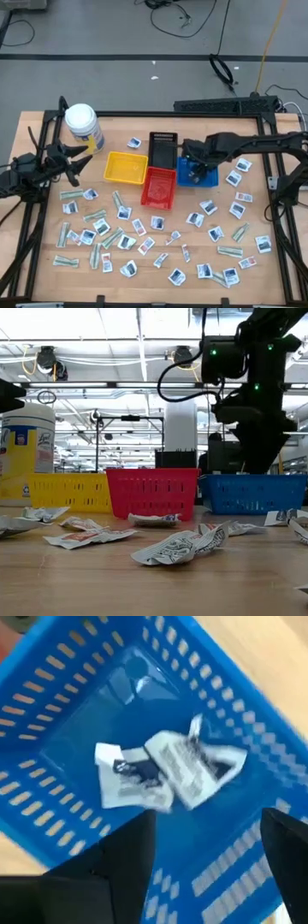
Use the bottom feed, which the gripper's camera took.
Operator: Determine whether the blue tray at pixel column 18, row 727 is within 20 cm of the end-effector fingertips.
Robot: yes
